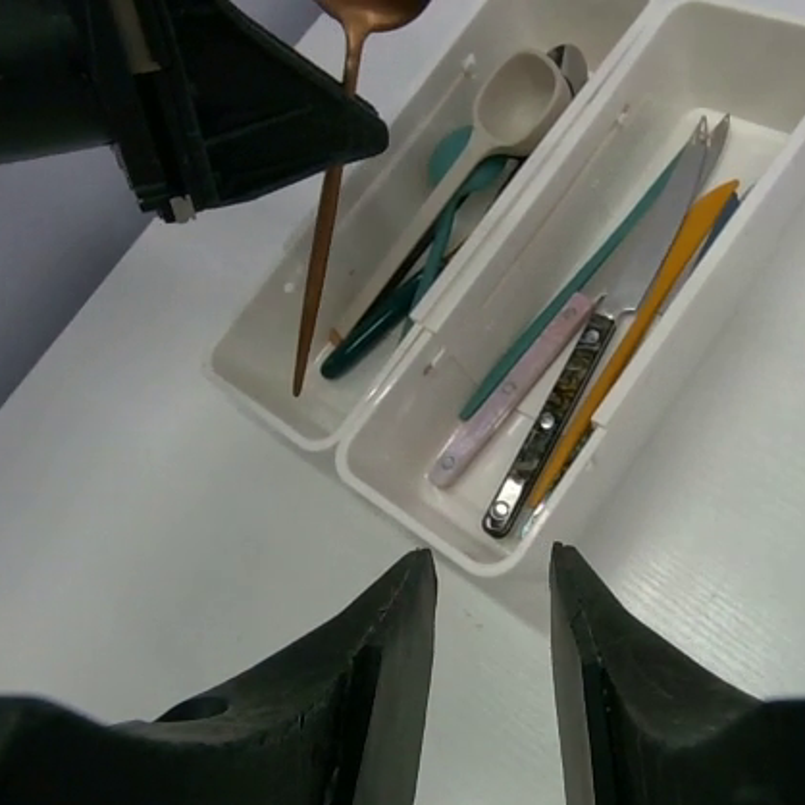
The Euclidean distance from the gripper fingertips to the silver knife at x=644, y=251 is 258 mm.
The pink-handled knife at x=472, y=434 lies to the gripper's left.
